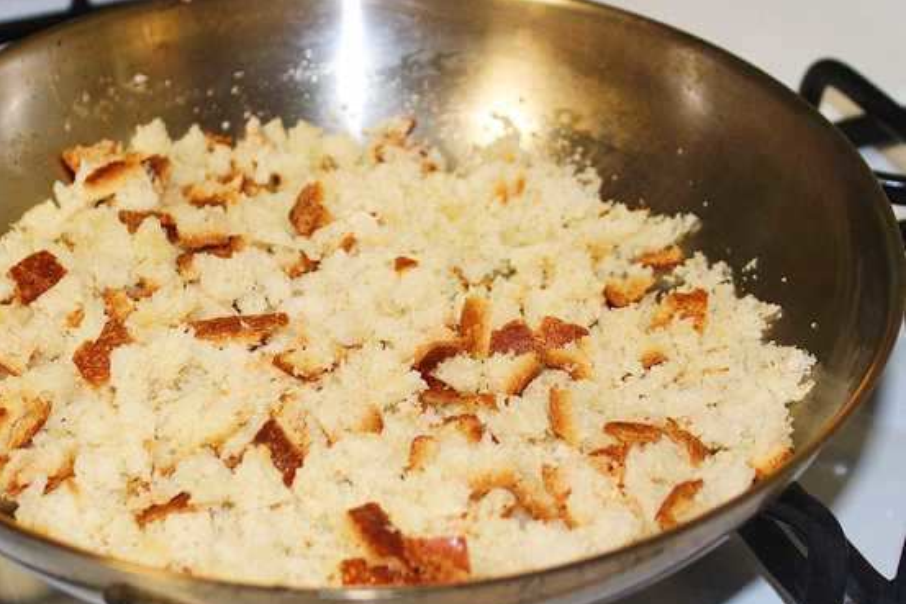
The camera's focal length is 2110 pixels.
- the golden brown bread crust piece seen at <402, 554> distance from viewpoint: 485 millimeters
- the golden brown bread crust piece seen at <402, 554> long side: 27 millimeters
